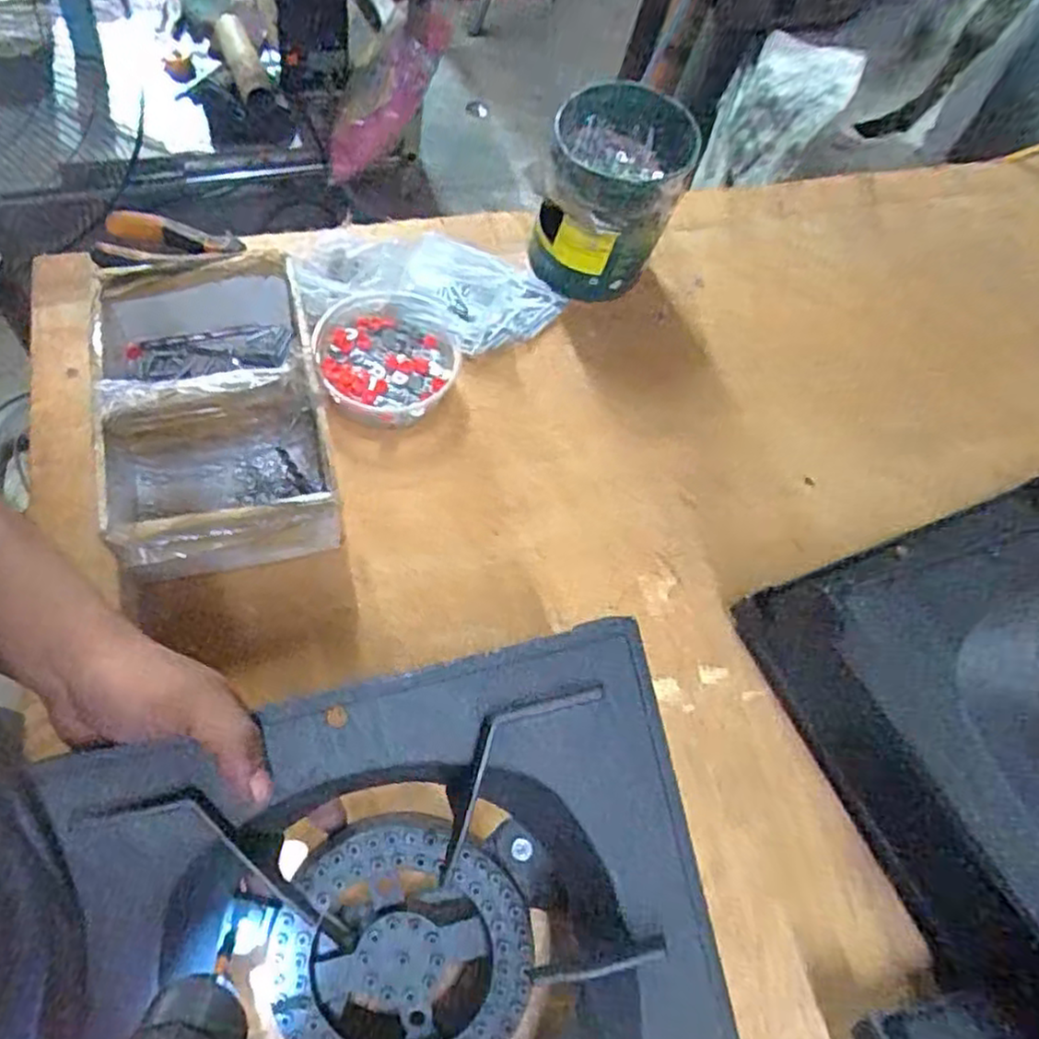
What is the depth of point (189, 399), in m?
0.47
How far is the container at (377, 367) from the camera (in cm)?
58.0
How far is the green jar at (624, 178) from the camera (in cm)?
60.9
